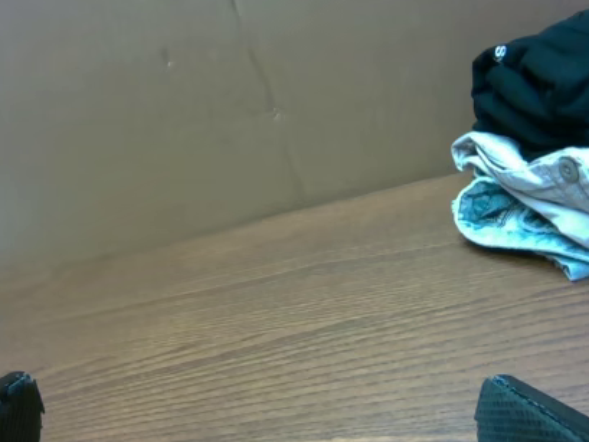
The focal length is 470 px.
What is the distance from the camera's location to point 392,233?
52.0cm

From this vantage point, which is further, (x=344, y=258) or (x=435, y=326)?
(x=344, y=258)

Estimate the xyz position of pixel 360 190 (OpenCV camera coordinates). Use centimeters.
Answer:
(8.7, -4.0, 63.8)

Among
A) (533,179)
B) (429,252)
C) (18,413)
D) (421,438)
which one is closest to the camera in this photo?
(18,413)

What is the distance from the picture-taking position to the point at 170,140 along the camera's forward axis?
61.7 centimetres

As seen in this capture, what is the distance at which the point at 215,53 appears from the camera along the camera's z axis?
21.98 inches

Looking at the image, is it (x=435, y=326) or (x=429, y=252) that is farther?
(x=429, y=252)

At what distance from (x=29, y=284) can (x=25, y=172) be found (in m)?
0.189

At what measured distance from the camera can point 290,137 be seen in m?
0.606

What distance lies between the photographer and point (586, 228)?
1.137ft

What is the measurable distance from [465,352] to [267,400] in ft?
0.490

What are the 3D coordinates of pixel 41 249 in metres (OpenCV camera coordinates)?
(-0.412, 0.047, 0.726)

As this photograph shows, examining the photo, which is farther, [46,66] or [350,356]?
[46,66]

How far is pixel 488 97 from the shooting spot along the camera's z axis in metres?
0.442

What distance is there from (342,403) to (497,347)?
11.6 centimetres

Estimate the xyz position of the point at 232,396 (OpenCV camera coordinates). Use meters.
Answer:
(-0.050, 0.140, 0.367)

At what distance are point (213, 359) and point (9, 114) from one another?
1.512 ft

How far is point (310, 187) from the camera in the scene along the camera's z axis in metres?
0.640

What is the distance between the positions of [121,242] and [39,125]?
20.5 cm

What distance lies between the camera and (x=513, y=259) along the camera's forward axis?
1.378 feet

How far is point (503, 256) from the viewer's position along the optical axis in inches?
16.78

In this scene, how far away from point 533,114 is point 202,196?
0.424 m

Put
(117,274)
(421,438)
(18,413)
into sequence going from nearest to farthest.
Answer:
(18,413) → (421,438) → (117,274)
